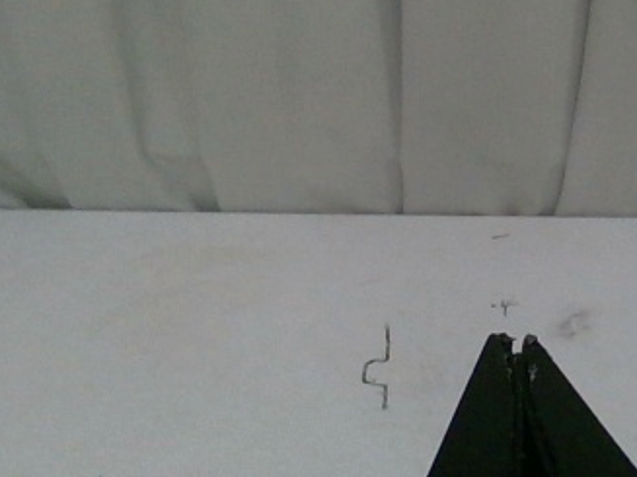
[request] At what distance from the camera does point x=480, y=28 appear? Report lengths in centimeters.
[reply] Point x=480, y=28 sits about 48.1 centimeters away.
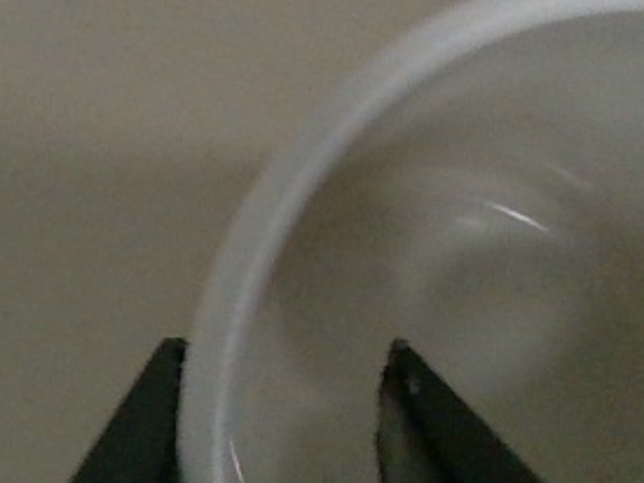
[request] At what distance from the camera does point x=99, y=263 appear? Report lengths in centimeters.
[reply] Point x=99, y=263 sits about 17.2 centimeters away.
